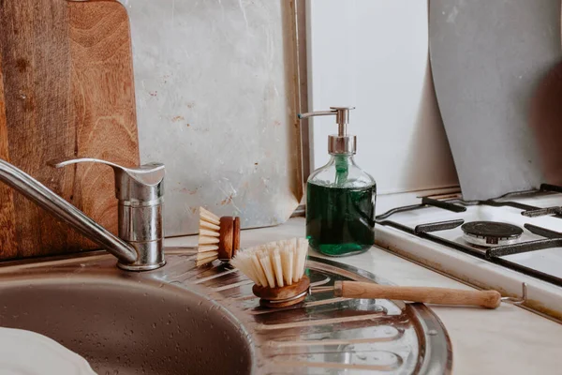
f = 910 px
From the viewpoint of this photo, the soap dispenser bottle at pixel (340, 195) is 41.6 in away.
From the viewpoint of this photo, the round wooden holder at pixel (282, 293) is 36.3 in away.
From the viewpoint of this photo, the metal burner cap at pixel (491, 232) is 42.1 in away.
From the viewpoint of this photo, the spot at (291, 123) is 48.1 in away.
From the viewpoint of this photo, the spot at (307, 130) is 49.4 in away.
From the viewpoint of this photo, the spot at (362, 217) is 42.2 in away.
